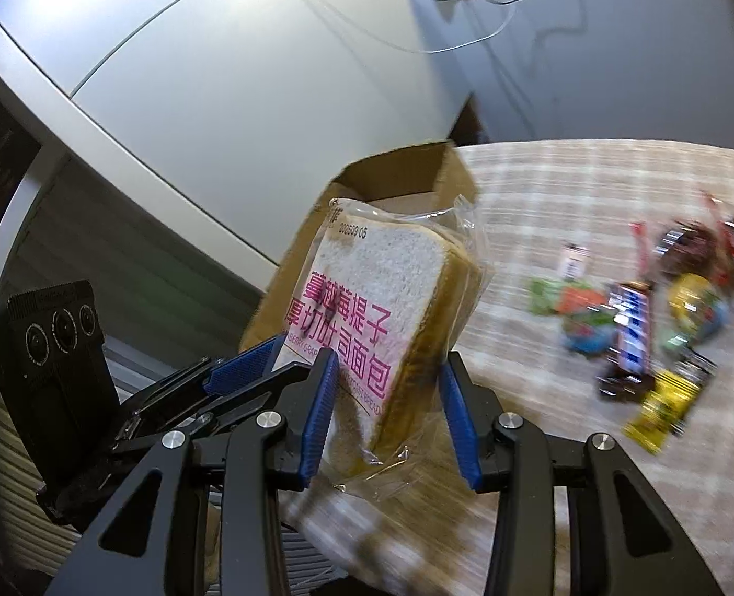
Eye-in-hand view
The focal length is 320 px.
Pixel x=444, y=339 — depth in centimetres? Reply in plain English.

Pixel x=444, y=339 sits 10.5 cm from the camera.

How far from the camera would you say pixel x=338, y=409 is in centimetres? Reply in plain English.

From where the picture was taken, pixel x=338, y=409 is about 11.7 cm away.

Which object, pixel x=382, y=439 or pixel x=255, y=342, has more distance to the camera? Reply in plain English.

Comparing pixel x=382, y=439 with pixel x=255, y=342, the object at greater depth is pixel x=255, y=342.

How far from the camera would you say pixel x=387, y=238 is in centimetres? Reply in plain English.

The distance between the lens and pixel x=387, y=238 is 11.5 cm.

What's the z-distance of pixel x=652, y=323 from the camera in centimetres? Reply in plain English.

Pixel x=652, y=323 appears at a camera distance of 14.5 cm.

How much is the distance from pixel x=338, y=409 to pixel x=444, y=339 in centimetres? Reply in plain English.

The real-world distance between pixel x=338, y=409 and pixel x=444, y=339 is approximately 4.8 cm.

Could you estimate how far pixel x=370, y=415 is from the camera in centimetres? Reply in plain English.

From the lens, pixel x=370, y=415 is about 10.6 cm away.

